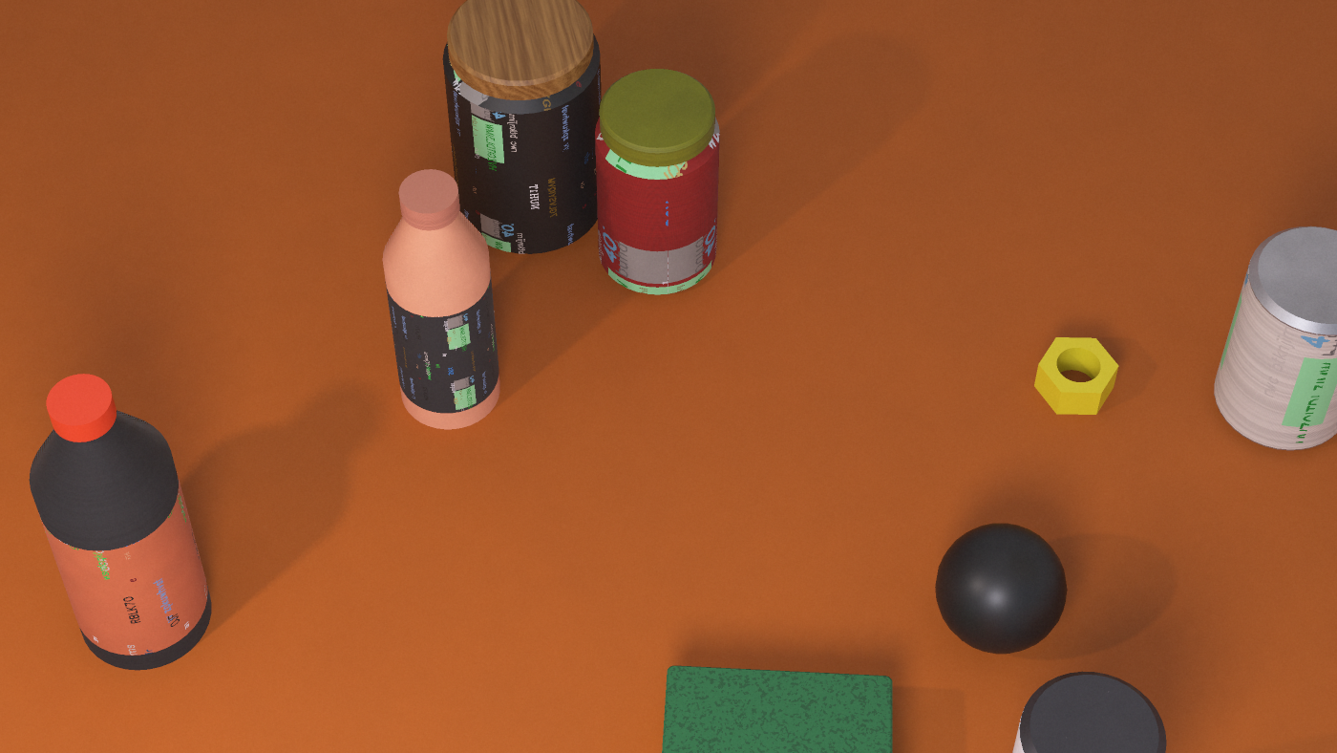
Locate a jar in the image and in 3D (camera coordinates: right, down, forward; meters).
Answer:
(657,181), at (-0.006, -0.106, 1.334)

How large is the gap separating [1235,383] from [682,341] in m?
0.31

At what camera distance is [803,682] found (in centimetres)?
121.9

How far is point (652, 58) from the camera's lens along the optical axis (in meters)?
1.53

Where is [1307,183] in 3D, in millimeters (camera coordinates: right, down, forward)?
(383, -115, 1472)

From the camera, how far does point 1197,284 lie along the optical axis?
142.5 centimetres

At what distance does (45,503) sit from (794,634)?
15.18 inches

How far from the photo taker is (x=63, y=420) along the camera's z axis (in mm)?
1131

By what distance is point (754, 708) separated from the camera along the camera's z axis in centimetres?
121.0

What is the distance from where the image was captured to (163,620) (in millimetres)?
1239

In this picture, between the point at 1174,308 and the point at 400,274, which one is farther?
the point at 1174,308

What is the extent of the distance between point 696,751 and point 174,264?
45.6 centimetres

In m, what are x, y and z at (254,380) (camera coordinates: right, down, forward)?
(-0.232, 0.002, 1.380)

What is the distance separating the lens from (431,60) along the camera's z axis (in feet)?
5.03

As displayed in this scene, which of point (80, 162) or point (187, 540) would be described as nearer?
point (187, 540)

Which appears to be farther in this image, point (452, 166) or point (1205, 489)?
point (452, 166)

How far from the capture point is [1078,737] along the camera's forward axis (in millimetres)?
1106

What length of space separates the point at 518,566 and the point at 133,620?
20.4 cm
